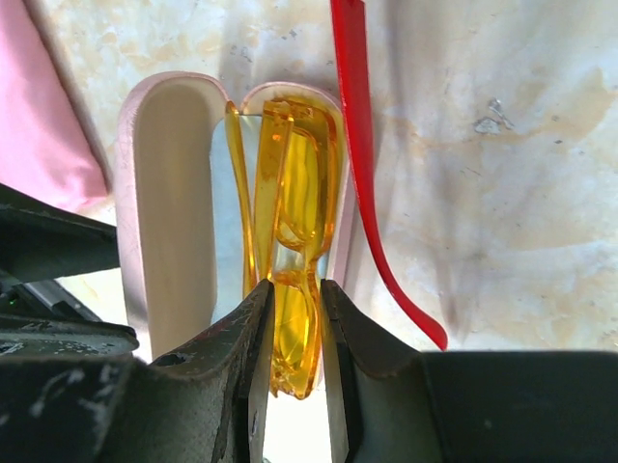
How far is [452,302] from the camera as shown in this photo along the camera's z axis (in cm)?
16.1

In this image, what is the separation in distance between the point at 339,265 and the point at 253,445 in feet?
0.345

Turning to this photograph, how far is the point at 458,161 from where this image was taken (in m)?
0.142

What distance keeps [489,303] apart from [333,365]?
8.6 centimetres

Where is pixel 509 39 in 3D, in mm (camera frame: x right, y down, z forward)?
(65, -64, 121)

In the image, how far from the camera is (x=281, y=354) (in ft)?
0.602

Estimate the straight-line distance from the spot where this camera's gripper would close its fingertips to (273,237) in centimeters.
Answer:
2.4

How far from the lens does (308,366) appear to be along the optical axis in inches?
7.30

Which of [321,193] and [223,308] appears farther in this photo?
[223,308]

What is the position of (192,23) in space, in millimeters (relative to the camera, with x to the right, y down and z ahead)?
(-58, -106, 188)

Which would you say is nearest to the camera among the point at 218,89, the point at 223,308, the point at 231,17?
the point at 218,89

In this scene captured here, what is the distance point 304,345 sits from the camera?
181 mm

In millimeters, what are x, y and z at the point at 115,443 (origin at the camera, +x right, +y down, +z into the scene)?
(-16, 17, 31)

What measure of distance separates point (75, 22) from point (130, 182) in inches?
7.24

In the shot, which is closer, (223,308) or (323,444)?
(223,308)

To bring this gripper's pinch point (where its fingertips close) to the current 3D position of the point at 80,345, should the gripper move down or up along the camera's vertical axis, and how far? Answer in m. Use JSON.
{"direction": "down", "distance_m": 0.019}

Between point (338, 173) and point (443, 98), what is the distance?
4.7cm

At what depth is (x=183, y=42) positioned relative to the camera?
0.640 ft

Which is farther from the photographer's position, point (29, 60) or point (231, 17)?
point (29, 60)

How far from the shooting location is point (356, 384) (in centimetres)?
6.3

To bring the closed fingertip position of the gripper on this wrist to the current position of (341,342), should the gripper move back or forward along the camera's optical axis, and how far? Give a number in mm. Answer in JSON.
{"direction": "back", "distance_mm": 63}

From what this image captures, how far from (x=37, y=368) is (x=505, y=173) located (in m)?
0.142

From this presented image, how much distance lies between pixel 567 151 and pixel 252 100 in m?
0.117

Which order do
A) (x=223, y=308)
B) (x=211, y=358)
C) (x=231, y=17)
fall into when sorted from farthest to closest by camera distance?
(x=223, y=308) → (x=231, y=17) → (x=211, y=358)

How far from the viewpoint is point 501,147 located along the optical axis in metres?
0.132

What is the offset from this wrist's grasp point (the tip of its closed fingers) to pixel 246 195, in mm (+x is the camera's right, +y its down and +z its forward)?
(-22, -37, 9)

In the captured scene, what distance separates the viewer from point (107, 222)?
0.293 meters
